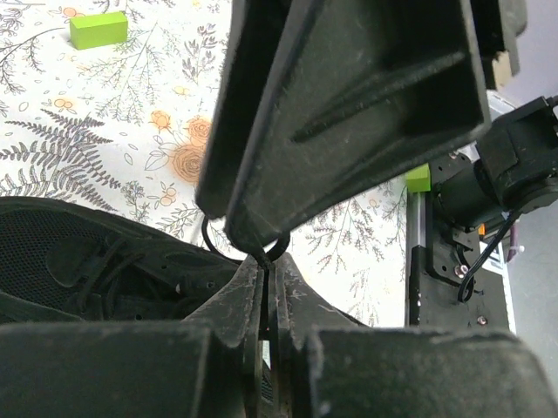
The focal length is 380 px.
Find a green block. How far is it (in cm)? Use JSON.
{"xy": [99, 30], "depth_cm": 34.9}
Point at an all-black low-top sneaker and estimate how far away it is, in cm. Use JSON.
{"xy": [48, 260], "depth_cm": 19.5}
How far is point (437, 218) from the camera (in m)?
0.423
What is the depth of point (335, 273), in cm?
35.1
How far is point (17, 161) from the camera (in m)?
0.284
